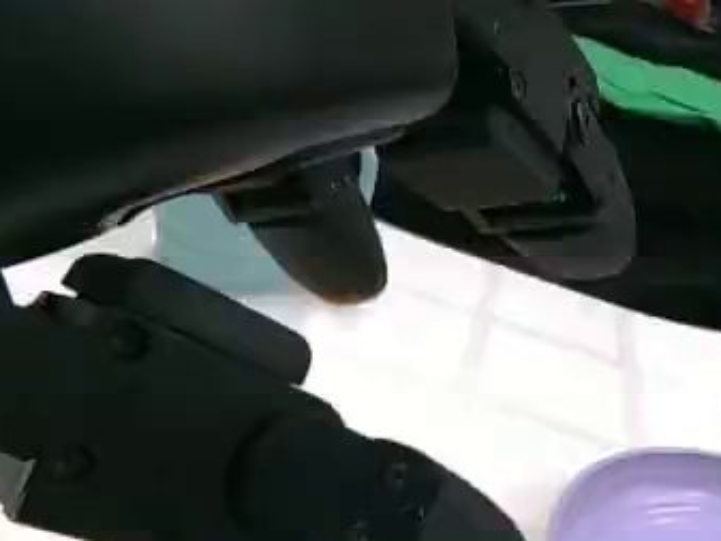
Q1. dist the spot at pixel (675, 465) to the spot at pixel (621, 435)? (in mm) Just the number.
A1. 62

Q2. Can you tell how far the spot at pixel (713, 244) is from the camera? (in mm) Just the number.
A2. 757

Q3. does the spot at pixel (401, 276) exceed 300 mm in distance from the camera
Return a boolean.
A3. True

